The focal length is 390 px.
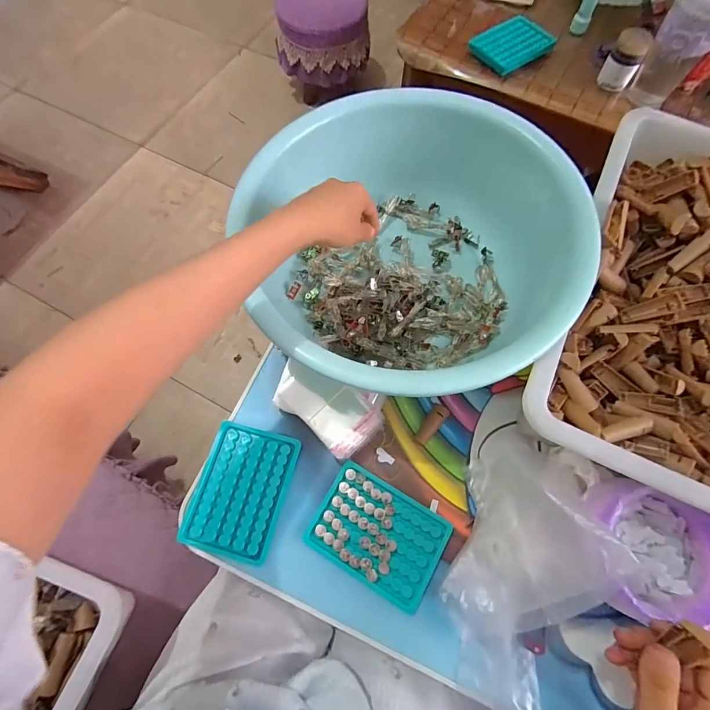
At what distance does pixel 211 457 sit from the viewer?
437 mm

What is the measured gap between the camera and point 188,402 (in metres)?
1.02

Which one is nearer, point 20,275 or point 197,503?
point 197,503

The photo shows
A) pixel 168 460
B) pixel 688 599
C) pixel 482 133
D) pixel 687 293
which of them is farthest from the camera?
pixel 168 460

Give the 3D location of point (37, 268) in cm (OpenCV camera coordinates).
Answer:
(-94.2, -25.5, 115.7)

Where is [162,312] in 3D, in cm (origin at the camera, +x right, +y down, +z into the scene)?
(-12.2, -2.7, 24.7)

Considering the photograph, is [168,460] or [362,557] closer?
[362,557]

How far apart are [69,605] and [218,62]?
5.939 feet

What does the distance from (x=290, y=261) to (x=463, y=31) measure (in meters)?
0.59

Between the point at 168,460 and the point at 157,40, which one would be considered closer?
the point at 168,460

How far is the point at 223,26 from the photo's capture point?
5.165 ft

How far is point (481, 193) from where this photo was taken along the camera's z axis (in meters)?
0.50

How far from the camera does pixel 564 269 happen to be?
1.249 feet

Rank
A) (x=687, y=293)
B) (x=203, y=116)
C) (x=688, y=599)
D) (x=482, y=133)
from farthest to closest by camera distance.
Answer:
1. (x=203, y=116)
2. (x=482, y=133)
3. (x=687, y=293)
4. (x=688, y=599)

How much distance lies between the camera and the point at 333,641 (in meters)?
0.45

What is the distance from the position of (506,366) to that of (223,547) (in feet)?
1.09

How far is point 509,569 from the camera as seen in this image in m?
0.36

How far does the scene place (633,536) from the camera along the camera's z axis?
0.37 meters

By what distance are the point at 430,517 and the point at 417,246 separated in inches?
13.09

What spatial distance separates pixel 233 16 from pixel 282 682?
2.13 metres

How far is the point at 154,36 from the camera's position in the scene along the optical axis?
1.52 metres

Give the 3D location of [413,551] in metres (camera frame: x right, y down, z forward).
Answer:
(0.060, 0.202, 0.401)

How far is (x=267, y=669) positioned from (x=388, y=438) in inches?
9.71
